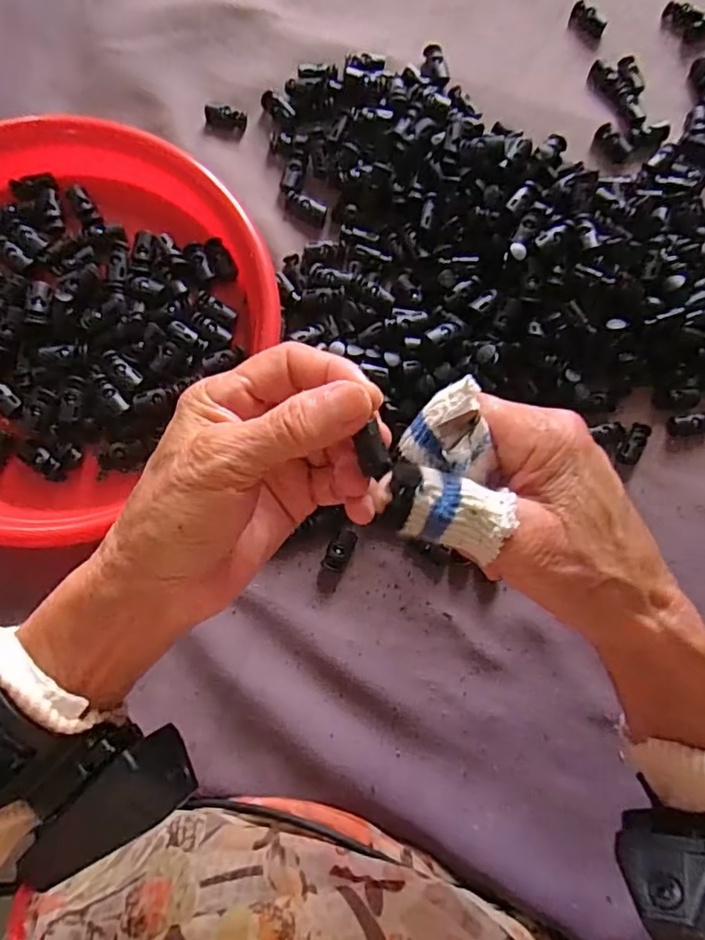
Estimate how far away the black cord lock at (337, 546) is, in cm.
34.7
